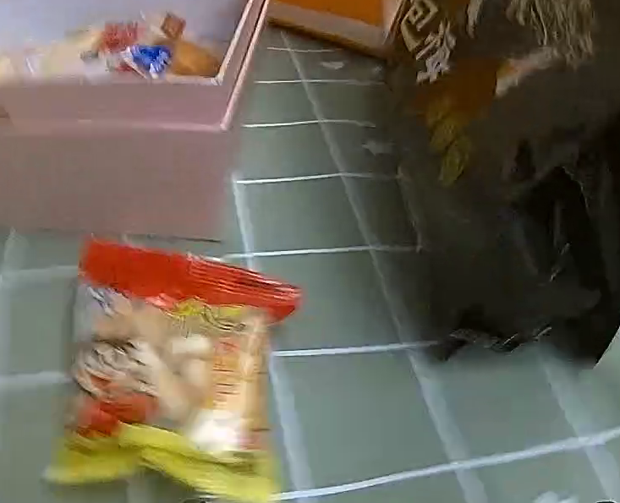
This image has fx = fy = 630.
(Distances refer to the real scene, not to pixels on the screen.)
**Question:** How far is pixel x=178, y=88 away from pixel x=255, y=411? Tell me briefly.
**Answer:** The distance separating pixel x=178, y=88 and pixel x=255, y=411 is roughly 11.1 cm.

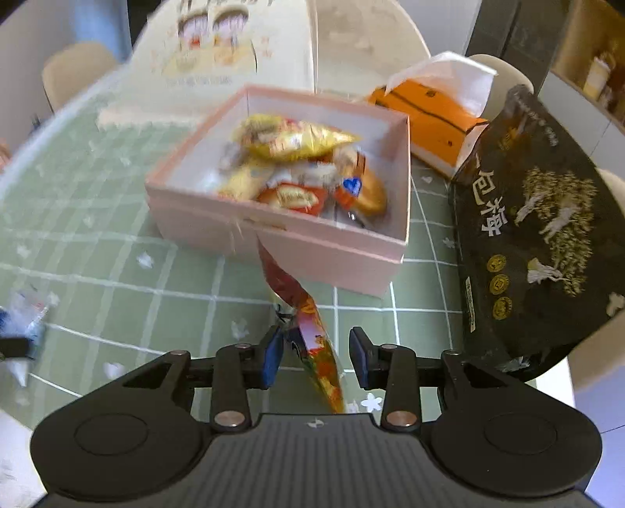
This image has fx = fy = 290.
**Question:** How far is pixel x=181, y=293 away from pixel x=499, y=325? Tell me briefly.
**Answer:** The distance separating pixel x=181, y=293 and pixel x=499, y=325 is roughly 23.4 cm.

